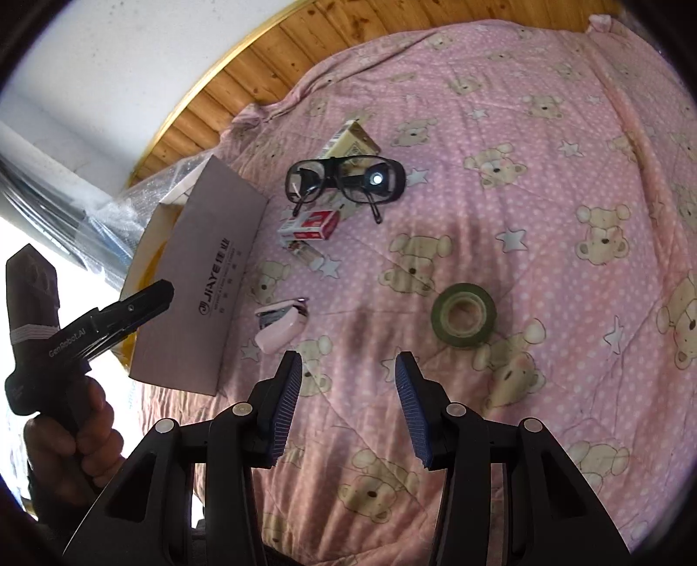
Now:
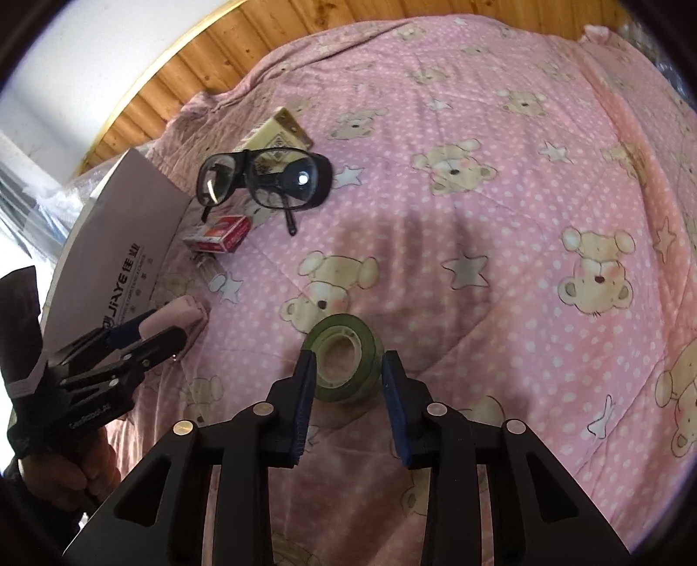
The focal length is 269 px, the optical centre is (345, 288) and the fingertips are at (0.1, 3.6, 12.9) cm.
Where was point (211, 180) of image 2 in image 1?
[296, 182]
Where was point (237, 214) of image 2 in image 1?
[326, 209]
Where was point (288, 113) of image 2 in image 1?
[359, 126]
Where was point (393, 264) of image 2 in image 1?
[461, 239]
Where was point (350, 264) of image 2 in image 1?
[430, 241]
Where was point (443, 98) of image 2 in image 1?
[480, 107]
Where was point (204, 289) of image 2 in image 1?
[303, 270]
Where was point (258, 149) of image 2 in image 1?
[342, 156]
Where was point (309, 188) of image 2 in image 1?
[388, 187]
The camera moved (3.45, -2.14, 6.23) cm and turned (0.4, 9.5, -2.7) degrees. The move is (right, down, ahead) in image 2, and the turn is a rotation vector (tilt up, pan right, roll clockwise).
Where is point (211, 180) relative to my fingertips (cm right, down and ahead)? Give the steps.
In image 1: (296, 182)
Lens distortion: too large to triangulate
Estimated depth ≈ 22.9 cm
Right of the camera ≈ -13.5 cm
Down from the camera ≈ -10.8 cm
From the fingertips = (right, down, depth) - fingertips = (-13.5, -10.8, 22.9) - (0.1, 3.6, 12.9) = (-13.6, -14.4, 10.0) cm
Would the fingertips close on that exact spot? no
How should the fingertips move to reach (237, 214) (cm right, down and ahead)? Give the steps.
In image 1: (326, 209)
Lens distortion: too large to triangulate
Estimated depth ≈ 24.6 cm
Right of the camera ≈ -10.8 cm
Down from the camera ≈ -7.4 cm
From the fingertips = (right, down, depth) - fingertips = (-10.8, -7.4, 24.6) - (0.1, 3.6, 12.9) = (-10.9, -11.0, 11.7) cm
Would the fingertips close on that exact spot? no
